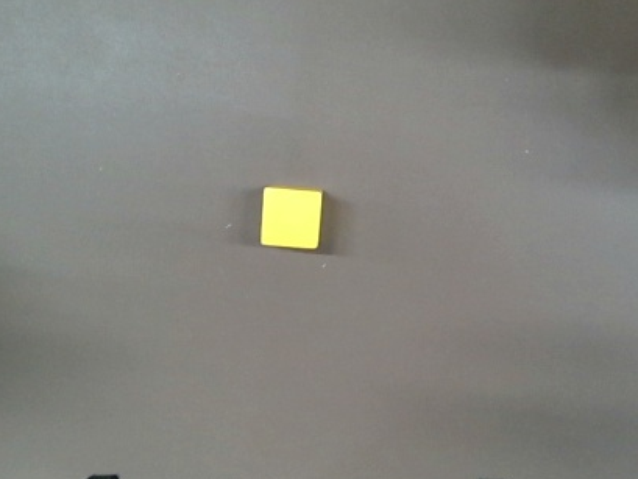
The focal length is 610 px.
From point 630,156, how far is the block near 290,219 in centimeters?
31.4
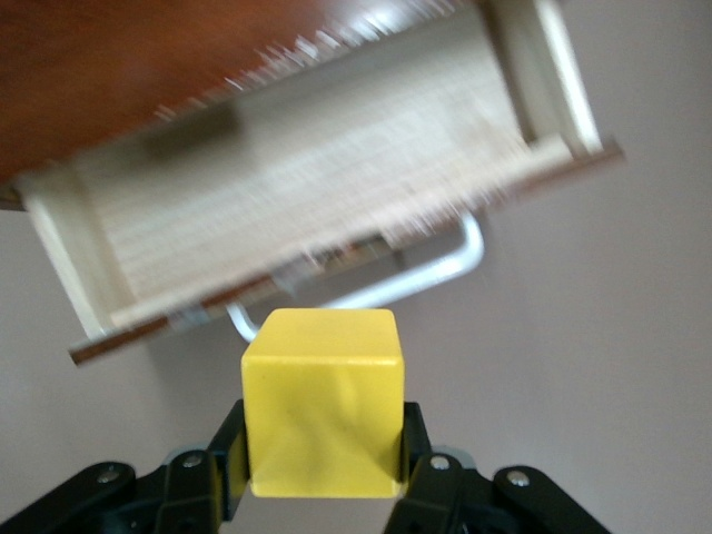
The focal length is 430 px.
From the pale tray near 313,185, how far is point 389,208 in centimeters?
5.6
